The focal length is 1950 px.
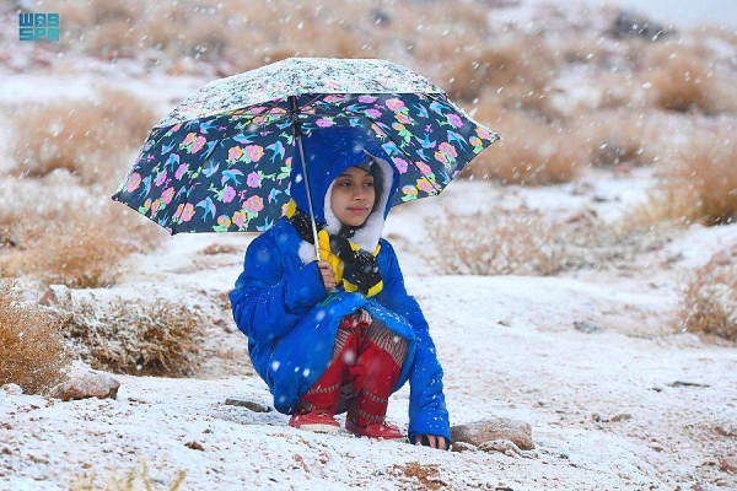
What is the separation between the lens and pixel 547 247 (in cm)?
1933

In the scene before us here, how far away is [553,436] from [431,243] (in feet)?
36.9

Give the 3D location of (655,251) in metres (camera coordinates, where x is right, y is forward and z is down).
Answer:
(2.89, 19.61, 0.06)

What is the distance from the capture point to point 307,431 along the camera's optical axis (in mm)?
6707

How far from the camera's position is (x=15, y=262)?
559 inches

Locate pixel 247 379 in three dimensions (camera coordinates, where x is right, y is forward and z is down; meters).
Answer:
(-0.64, 10.38, 0.72)

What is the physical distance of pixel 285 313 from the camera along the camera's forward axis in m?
6.97

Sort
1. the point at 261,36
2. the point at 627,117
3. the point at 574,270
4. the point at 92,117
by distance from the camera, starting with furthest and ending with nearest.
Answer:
the point at 261,36 > the point at 627,117 > the point at 92,117 > the point at 574,270

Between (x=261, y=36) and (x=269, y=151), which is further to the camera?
(x=261, y=36)

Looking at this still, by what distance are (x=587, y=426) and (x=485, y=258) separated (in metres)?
7.84

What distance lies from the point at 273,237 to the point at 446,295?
22.0ft

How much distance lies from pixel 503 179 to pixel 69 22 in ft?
47.5

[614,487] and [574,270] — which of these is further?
[574,270]

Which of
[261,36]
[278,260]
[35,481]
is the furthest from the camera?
[261,36]

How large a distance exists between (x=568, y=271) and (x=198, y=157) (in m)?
11.2

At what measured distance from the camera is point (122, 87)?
29.7m

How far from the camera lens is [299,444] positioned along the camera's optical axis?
600cm

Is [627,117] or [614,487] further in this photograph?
[627,117]

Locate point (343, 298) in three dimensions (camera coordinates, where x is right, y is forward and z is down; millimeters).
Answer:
(-90, 7004, 192)

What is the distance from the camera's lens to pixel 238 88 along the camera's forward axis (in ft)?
22.1

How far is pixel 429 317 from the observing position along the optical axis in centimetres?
1305

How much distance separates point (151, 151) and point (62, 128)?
16390 mm

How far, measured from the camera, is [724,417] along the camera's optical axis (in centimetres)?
978
